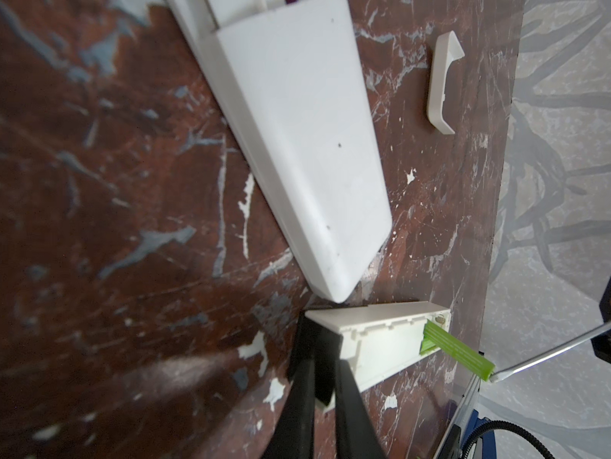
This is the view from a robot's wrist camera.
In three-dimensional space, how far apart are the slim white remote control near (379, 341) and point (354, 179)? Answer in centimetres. Approximately 6.6cm.
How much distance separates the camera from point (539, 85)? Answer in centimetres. Approximately 44.4cm.
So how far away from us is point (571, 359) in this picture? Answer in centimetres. Approximately 43.2cm.
